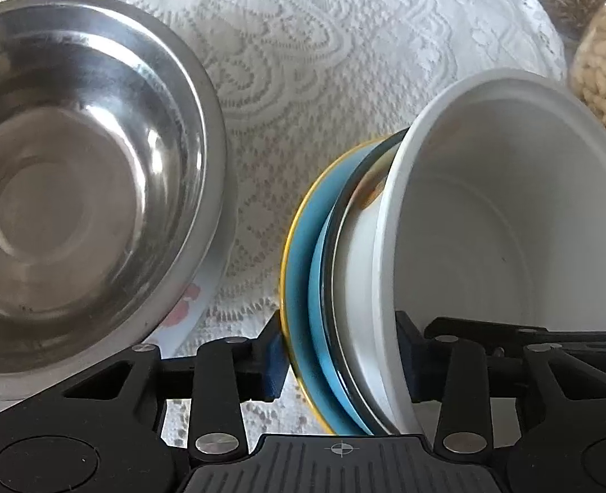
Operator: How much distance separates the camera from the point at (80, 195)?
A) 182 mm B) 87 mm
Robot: A
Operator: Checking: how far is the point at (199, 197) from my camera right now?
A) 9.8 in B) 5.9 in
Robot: B
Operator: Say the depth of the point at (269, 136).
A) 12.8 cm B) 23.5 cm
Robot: B
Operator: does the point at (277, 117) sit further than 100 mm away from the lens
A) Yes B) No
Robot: A
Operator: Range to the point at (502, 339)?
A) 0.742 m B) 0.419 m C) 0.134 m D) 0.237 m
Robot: C
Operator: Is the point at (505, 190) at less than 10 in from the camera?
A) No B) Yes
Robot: B
